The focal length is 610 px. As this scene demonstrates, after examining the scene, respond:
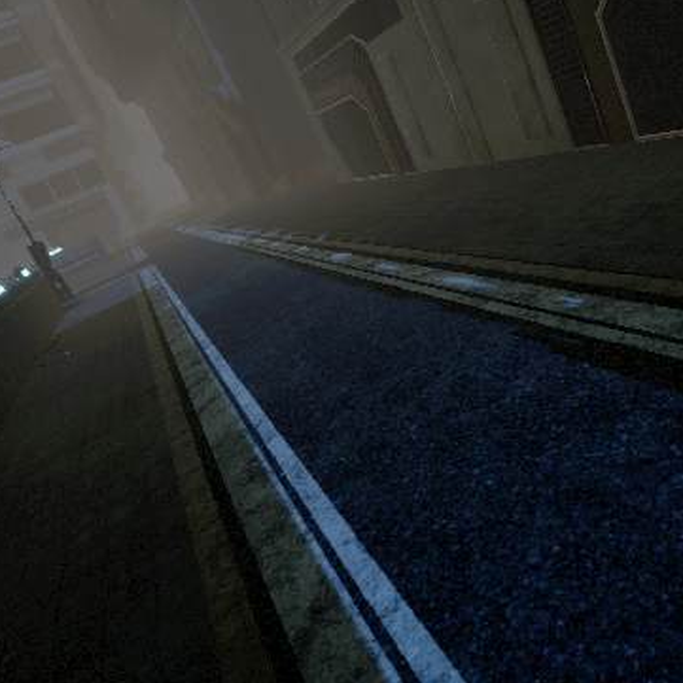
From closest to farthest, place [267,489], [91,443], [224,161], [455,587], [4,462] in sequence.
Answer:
[455,587], [267,489], [91,443], [4,462], [224,161]

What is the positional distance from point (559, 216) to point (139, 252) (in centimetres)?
3652

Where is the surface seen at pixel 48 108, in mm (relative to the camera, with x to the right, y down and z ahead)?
(-29724, -24298, 63455)

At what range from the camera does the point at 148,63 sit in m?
46.0

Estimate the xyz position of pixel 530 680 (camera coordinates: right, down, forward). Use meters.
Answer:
(0.94, 1.62, 3.10)

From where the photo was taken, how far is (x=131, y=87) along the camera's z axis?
53.9 meters

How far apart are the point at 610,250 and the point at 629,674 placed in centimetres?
521

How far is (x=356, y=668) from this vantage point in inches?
145

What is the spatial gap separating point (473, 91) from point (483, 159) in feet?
6.23

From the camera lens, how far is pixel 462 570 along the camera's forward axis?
3.91m

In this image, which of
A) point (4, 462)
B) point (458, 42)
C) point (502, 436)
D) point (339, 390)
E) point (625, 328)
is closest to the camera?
point (502, 436)

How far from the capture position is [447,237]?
10.7m

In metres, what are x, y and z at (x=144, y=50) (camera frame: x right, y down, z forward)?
(-13.93, -21.07, 42.89)

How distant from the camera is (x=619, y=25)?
9.76 meters

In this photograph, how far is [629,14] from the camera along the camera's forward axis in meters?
9.46

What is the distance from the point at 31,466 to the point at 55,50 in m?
68.7

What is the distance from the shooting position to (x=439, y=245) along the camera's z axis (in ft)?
34.5

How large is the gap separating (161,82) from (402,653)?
5846 centimetres

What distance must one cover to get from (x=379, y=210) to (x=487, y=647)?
13953mm

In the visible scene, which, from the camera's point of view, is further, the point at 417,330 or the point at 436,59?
the point at 436,59

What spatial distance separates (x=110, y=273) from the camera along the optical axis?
117 ft

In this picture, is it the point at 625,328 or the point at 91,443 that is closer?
the point at 625,328
